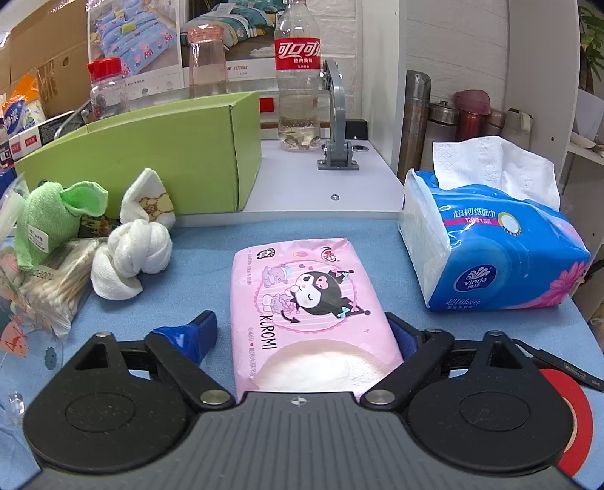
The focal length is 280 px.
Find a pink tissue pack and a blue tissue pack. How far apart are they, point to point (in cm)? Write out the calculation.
Pink tissue pack: pixel (309, 323), depth ≈ 11.4 cm
Blue tissue pack: pixel (483, 249), depth ≈ 12.6 cm
Difference across the image ≈ 9.8 cm
Depth difference = 12.6 - 11.4 = 1.2 cm
Total distance = sqrt(difference across the image^2 + depth difference^2) = sqrt(9.8^2 + 1.2^2) = 9.9 cm
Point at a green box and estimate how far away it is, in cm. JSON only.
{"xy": [202, 145], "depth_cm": 19.7}
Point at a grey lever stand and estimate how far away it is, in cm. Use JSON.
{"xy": [338, 150], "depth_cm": 30.4}
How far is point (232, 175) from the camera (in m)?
0.21
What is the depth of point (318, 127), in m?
0.38
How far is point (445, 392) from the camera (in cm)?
5.2
